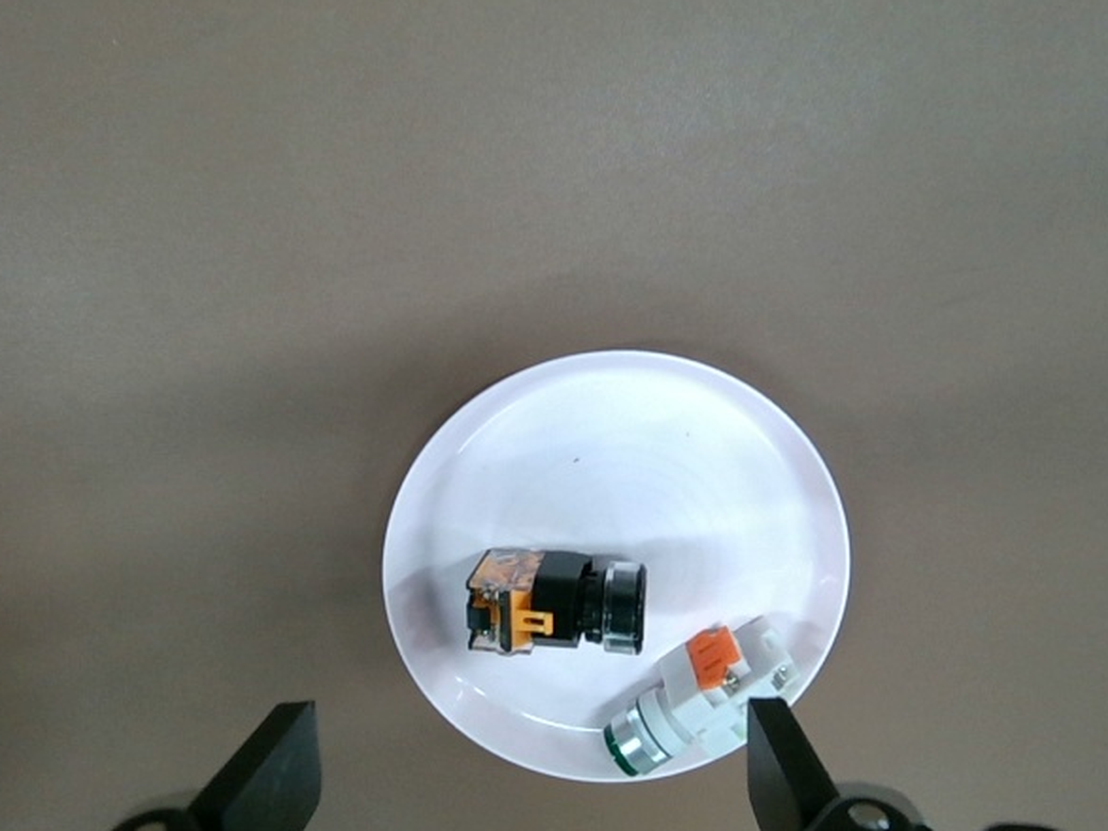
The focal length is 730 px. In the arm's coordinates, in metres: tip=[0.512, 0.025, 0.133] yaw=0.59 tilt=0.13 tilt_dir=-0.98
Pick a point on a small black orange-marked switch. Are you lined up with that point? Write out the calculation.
Small black orange-marked switch: pixel (552, 601)
Where the gripper would land: (549, 512)
Offset right in the image: about 0.001 m
Offset up in the image: about -0.021 m
Image right, in the arm's axes = (cos(yaw), sin(yaw)) = (cos(0.59), sin(0.59)) = (0.831, 0.556)
Image up, in the arm's axes = (-sin(yaw), cos(yaw)) = (-0.556, 0.831)
Move = offset right * image right + offset up * image up = 0.001 * (0.831, 0.556) + (-0.021) * (-0.556, 0.831) = (0.013, -0.017) m
Target = tip + move = (0.512, 0.025) + (0.013, -0.017) = (0.525, 0.008) m
Distance to move = sqrt(0.013^2 + (-0.017)^2) = 0.021 m
Lined up (within 0.02 m)? 0.021 >= 0.02, so no
